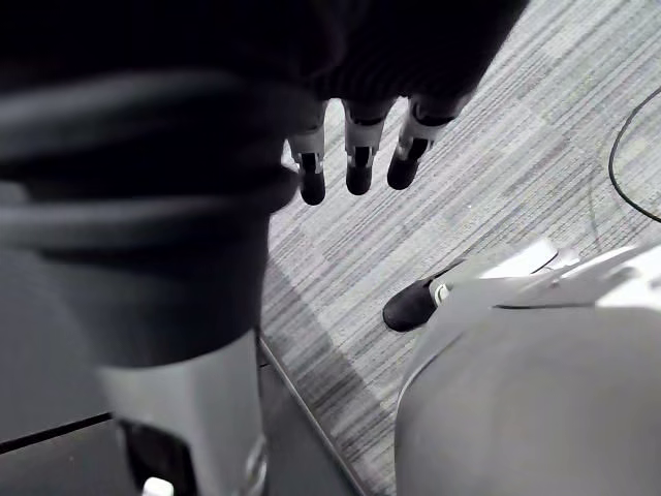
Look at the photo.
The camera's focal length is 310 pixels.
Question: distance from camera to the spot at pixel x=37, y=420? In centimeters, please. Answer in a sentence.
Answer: The distance between the lens and the spot at pixel x=37, y=420 is 16.0 centimeters.

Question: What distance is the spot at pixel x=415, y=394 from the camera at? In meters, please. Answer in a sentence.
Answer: The spot at pixel x=415, y=394 is at a depth of 0.151 meters.

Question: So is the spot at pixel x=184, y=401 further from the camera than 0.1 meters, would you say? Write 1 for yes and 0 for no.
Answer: 0

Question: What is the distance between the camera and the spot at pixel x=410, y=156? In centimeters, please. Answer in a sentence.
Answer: The distance between the lens and the spot at pixel x=410, y=156 is 13.3 centimeters.

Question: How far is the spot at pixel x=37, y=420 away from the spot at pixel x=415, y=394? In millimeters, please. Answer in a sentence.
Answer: Measured in 3D, the distance from the spot at pixel x=37, y=420 to the spot at pixel x=415, y=394 is 192 millimeters.

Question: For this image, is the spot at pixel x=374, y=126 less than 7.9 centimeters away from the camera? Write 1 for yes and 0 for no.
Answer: 0

